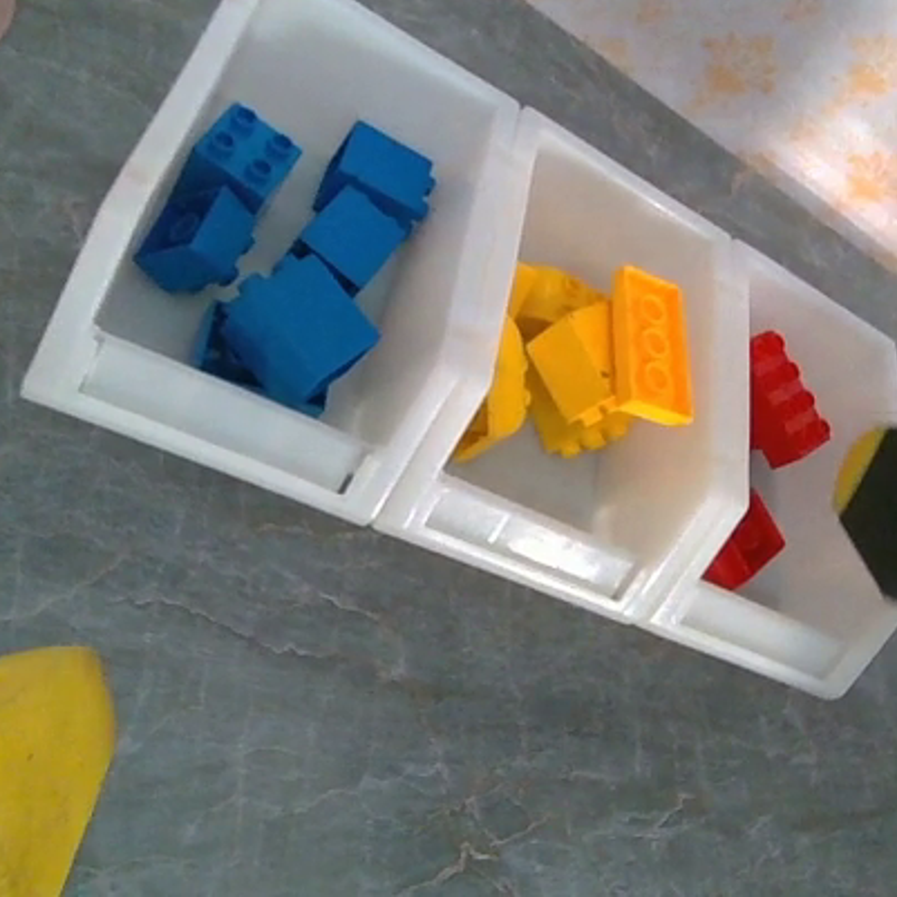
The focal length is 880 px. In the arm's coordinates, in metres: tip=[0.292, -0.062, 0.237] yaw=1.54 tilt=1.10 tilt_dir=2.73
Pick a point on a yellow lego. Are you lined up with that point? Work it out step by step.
Yellow lego: pixel (652, 338)
Where the gripper would land, going straight down: (87, 804)
Error right in the image ≈ 0.162 m
Error up in the image ≈ 0.173 m
Image right, in the arm's axes = (cos(yaw), sin(yaw)) = (cos(1.54), sin(1.54)) = (0.031, 1.000)
Image up, in the arm's axes = (-sin(yaw), cos(yaw)) = (-1.000, 0.031)
Move = error right × image right + error up × image up = 0.162 × (0.031, 1.000) + 0.173 × (-1.000, 0.031) = (-0.168, 0.167) m
Target = tip + move = (0.292, -0.062) + (-0.168, 0.167) = (0.124, 0.105) m
Distance to move = √((-0.168)² + 0.167²) = 0.237 m
Lined up (within 0.02 m)? 0.237 ≥ 0.02, so no
